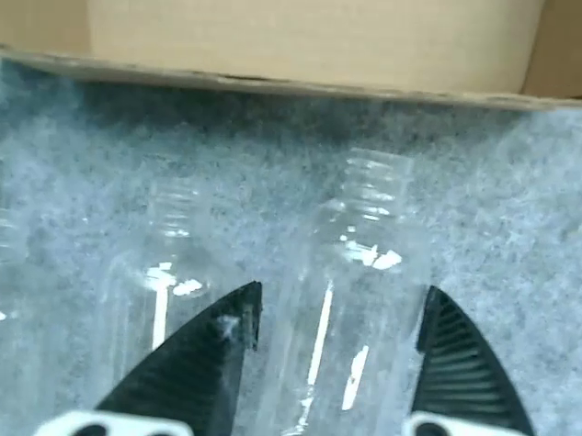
depth from camera for the capless bottle seen at (x=363, y=232)
(Unit: cm) Round it. 14 centimetres.
What's the camera's distance to the spot at (x=292, y=92)? (Unit: cm) Round it. 11 centimetres.
What depth would a depth sensor at the camera report for the spot at (x=402, y=405)? (Unit: cm) Round it. 16 centimetres.
Determine whether the spot at (x=358, y=398) is positioned farther from the camera than the spot at (x=191, y=328). Reply YES or NO. YES.
How far is it from the spot at (x=358, y=398) over to the capless bottle seen at (x=363, y=232)? (Unit: cm) Round it. 6 centimetres.
What's the range from the camera to the spot at (x=528, y=392)? (Unit: cm) Round it. 15 centimetres.
What's the camera's distance to the spot at (x=449, y=211)? (Unit: cm) Round it. 14 centimetres.
